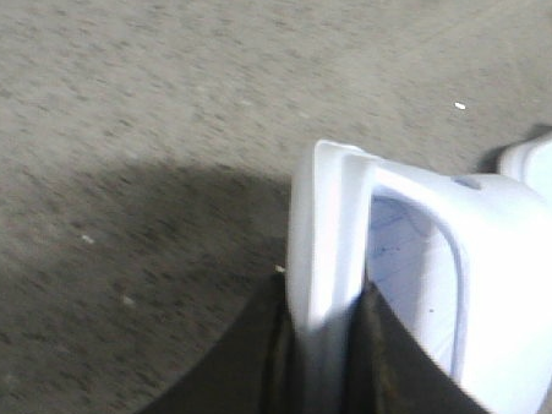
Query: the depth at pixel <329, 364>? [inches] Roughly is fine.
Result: 4 inches
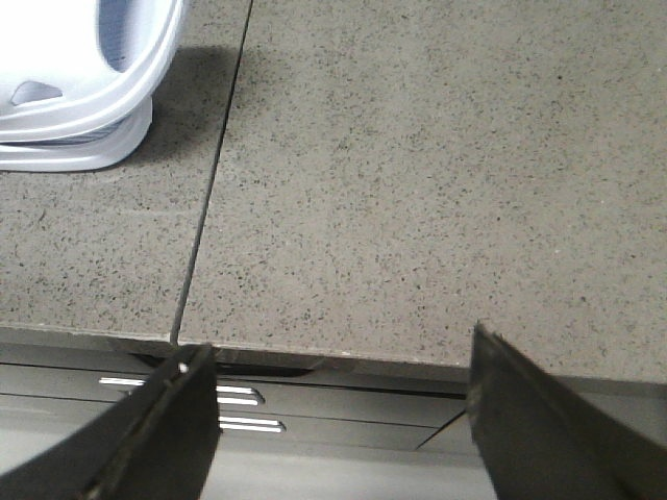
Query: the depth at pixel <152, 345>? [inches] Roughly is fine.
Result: 12 inches
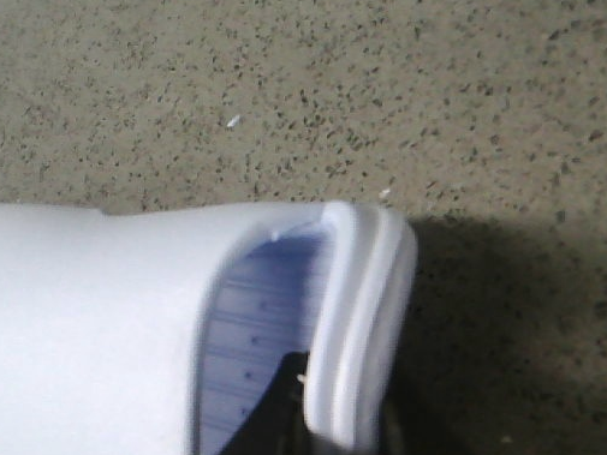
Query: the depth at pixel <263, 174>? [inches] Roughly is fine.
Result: 9 inches
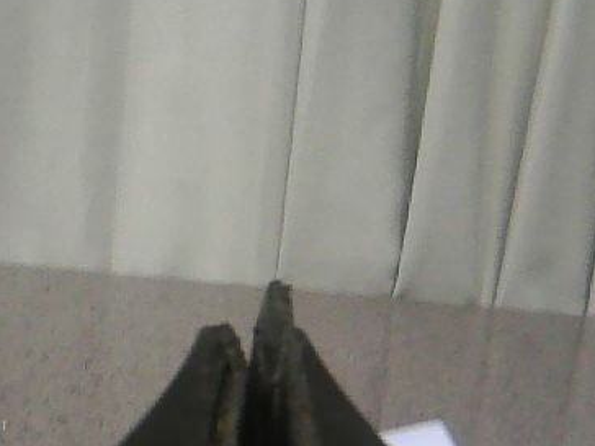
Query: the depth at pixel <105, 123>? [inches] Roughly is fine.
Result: 29 inches
